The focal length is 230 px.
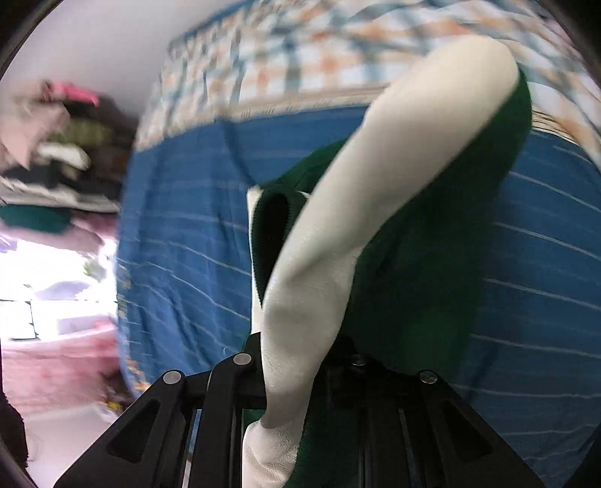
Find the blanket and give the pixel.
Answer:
[301, 49]

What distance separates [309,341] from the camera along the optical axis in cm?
7.1

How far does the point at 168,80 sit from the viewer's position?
49.8cm

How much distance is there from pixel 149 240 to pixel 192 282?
20.6cm

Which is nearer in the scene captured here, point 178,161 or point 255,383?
point 255,383

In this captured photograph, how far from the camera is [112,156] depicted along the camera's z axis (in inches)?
54.72

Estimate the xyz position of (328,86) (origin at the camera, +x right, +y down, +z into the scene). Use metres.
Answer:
(0.041, -0.228, 0.254)

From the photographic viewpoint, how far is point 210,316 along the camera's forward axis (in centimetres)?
35.2

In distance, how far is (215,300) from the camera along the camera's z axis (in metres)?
0.35

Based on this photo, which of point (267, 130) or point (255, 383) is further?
point (267, 130)

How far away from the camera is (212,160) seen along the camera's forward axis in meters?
0.38

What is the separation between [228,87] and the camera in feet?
1.19

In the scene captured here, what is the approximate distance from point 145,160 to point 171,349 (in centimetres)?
51.0

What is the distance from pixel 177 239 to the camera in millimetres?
410

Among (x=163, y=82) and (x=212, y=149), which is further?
(x=163, y=82)

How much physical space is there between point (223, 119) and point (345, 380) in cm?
44.7

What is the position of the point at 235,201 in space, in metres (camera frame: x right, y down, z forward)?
(-0.096, -0.081, 0.341)

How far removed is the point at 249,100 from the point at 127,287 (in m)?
0.58
